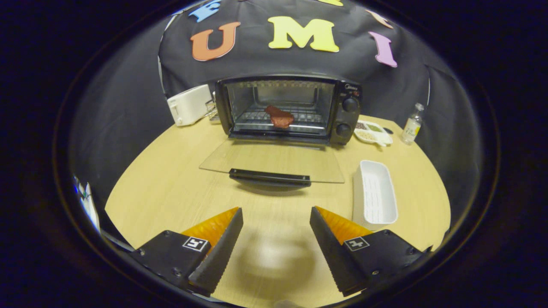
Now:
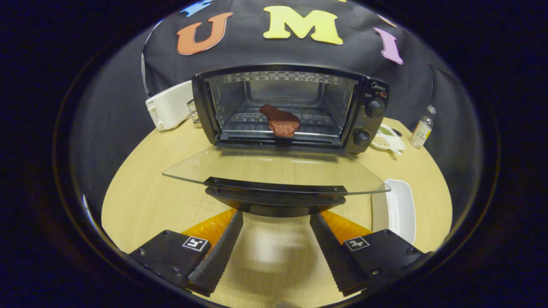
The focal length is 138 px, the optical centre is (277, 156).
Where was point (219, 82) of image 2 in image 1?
[234, 87]
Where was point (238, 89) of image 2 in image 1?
[248, 93]
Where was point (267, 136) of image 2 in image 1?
[269, 128]
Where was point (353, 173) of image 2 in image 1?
[339, 160]
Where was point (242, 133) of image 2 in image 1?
[250, 126]
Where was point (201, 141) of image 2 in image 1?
[215, 135]
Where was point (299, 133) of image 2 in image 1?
[293, 126]
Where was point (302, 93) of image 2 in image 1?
[300, 97]
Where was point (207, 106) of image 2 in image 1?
[225, 105]
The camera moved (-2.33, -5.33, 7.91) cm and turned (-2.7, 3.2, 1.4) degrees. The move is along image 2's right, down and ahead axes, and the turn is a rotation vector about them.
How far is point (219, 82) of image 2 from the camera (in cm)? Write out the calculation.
In image 1: (234, 87)
Lens distortion: too large to triangulate
Depth ~ 22.1 cm
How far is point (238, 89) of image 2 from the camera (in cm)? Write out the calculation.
In image 1: (248, 93)
Lens distortion: too large to triangulate
Depth ~ 33.0 cm
